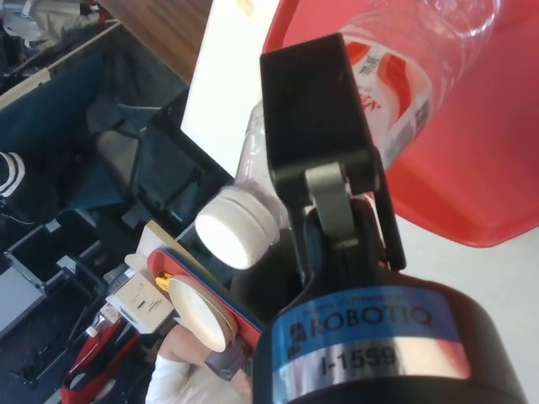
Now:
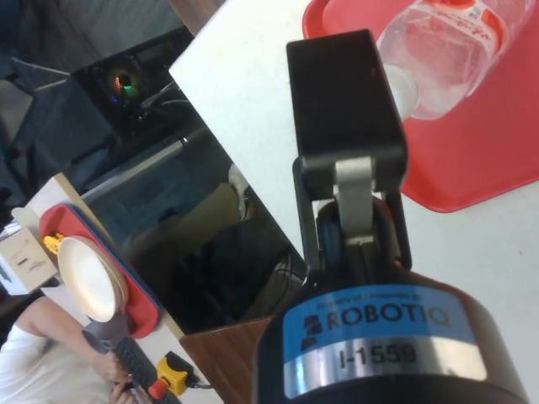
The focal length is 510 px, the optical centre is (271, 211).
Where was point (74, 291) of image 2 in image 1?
[192, 324]
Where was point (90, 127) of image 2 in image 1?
[177, 165]
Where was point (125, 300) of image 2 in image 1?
[234, 331]
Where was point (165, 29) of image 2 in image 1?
hidden
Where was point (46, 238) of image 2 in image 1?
[157, 279]
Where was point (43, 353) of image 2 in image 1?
[188, 377]
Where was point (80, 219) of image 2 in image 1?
[176, 261]
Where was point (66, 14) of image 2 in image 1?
[149, 54]
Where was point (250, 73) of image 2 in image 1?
[245, 121]
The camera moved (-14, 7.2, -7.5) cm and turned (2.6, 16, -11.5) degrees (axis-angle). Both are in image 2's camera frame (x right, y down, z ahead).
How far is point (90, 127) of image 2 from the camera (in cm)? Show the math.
Same point in image 1: (177, 165)
Lens distortion: small
Corrected for the turn = (177, 165) rotated by (-2.6, -16, 11.5) degrees = (29, 150)
Parallax in x = 29 − 90 = -61 px
Pixels from centre = 29 − 271 = -242 px
Depth = (focal length × move right − pixels from centre × move ahead) / parallax = (510 × (-14) − (-242) × (-7.5)) / (-61) = (-7140 − 1815) / (-61) = -8955 / (-61) = 146.8 cm
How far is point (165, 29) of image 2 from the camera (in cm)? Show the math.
Same point in image 1: hidden, so can't triangulate
Depth ≈ 175.6 cm
